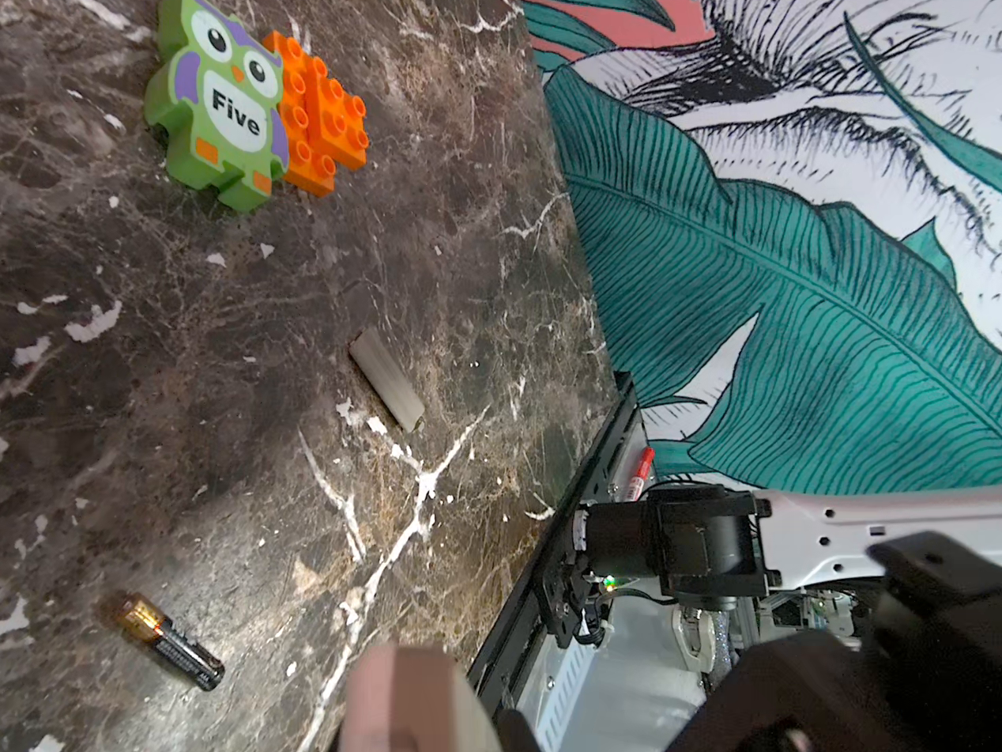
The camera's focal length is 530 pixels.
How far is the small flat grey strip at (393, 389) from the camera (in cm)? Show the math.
Real size ≈ 5.9 cm
Edges: (357, 336), (418, 426)
Size in the image = √((418 − 357)² + (426 − 336)²) = 109 px
Distance = focal length × real size / size in the image = 530 × 5.9 / 109 = 28.7 cm
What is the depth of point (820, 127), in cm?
53.2
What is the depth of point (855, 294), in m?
0.572
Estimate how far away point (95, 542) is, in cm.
17.3
